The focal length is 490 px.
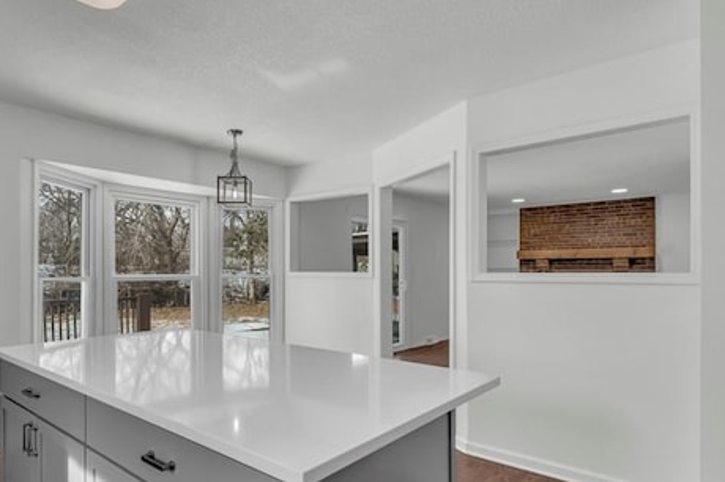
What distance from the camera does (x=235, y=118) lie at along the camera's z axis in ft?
12.0

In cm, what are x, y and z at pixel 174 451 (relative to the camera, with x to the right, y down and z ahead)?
(-45, 50, 113)

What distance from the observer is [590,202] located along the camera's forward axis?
296 inches

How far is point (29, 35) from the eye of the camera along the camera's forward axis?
239 cm

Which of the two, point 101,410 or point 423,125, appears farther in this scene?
point 423,125

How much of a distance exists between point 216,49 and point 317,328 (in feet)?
10.3

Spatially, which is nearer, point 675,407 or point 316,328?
point 675,407

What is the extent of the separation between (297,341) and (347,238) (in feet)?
5.55

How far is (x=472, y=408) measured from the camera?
3089mm

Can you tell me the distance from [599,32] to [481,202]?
1160 millimetres

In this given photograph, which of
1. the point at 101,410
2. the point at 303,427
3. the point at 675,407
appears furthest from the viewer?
the point at 675,407

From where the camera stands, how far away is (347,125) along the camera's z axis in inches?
151

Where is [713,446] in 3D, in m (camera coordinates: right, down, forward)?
(1.37, 0.80, 1.83)

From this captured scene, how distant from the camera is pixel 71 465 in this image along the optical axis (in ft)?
4.97

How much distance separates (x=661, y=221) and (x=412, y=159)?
16.4 ft

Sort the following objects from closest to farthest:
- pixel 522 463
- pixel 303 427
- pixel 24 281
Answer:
pixel 303 427 → pixel 522 463 → pixel 24 281

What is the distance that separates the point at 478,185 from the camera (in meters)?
3.17

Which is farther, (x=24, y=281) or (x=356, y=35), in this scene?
(x=24, y=281)

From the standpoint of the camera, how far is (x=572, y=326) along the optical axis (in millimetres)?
2729

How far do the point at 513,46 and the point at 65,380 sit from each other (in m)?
2.41

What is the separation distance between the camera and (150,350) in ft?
6.53

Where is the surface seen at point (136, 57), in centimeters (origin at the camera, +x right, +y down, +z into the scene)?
(-118, -95, 262)

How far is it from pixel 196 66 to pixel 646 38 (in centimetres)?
231
